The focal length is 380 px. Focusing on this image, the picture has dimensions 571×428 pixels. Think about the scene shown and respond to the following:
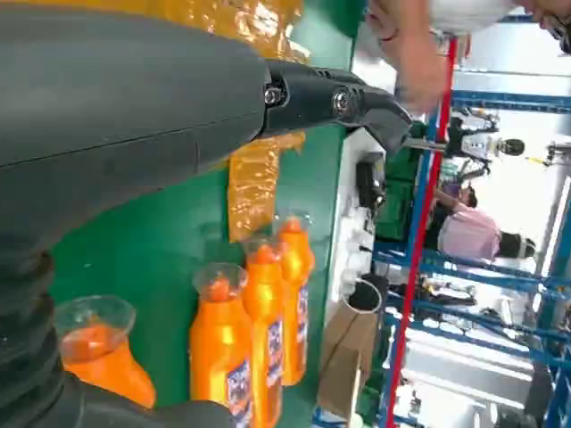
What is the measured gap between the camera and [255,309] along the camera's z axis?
1.718 feet

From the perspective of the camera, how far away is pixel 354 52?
0.858 metres

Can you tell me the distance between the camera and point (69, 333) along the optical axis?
0.961ft

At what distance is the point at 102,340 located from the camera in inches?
11.75

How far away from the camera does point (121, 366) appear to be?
31.2 centimetres
